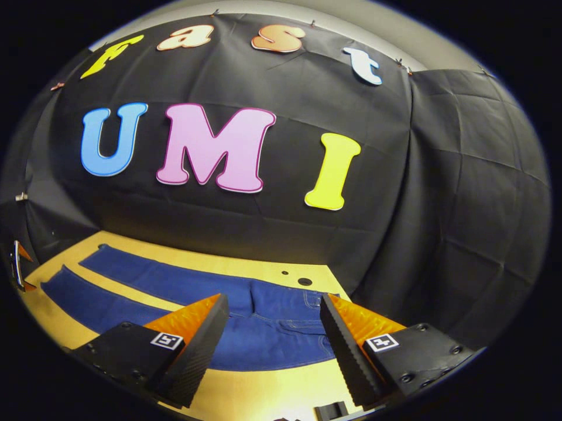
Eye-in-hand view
the point at <352, 244>-the point at <297, 289> closer to camera = point at <297, 289>
the point at <410, 193>-the point at <195, 217> closer to camera = point at <195, 217>
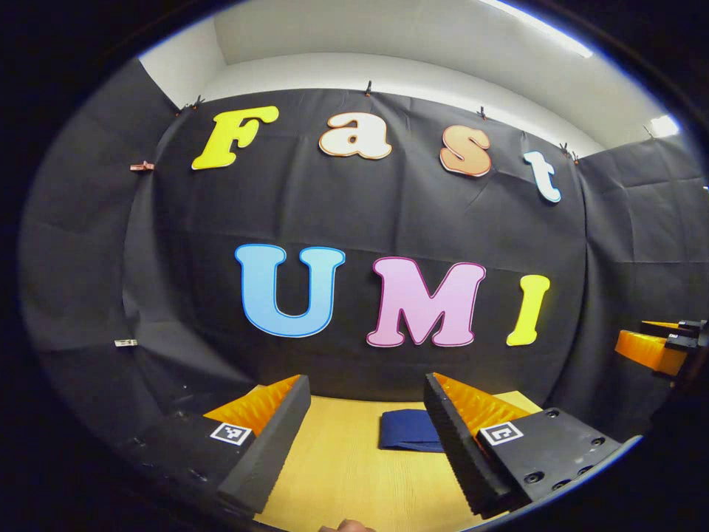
the point at <233, 180>-the point at <344, 446> closer to camera = point at <344, 446>
